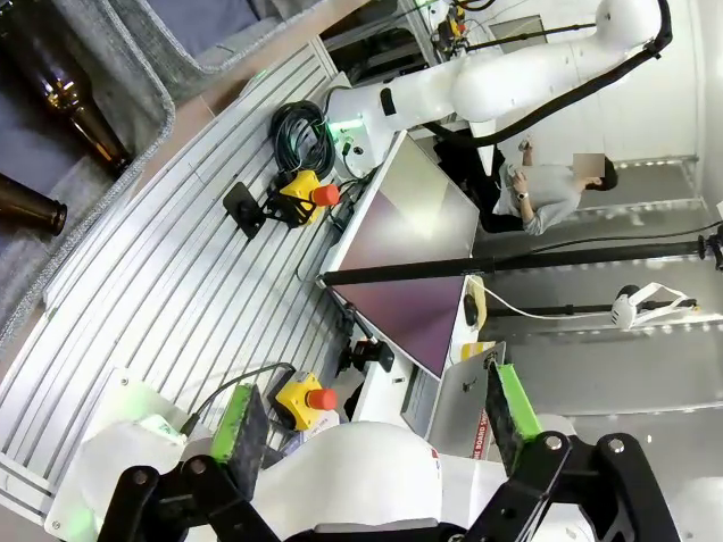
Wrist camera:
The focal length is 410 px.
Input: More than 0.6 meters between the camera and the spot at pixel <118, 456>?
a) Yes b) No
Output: b
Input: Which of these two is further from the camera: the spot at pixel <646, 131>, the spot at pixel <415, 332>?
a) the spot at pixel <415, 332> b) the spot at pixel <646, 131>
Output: b
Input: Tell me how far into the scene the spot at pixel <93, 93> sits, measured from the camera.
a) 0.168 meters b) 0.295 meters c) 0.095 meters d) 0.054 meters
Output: b
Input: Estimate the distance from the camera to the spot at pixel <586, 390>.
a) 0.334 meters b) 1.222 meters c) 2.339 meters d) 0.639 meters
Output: c
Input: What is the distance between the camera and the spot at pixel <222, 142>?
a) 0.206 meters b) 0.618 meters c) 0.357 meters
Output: b
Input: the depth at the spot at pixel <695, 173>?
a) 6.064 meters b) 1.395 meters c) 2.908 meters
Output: c
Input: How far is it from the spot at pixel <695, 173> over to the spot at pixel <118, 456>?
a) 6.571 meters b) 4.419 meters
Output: b
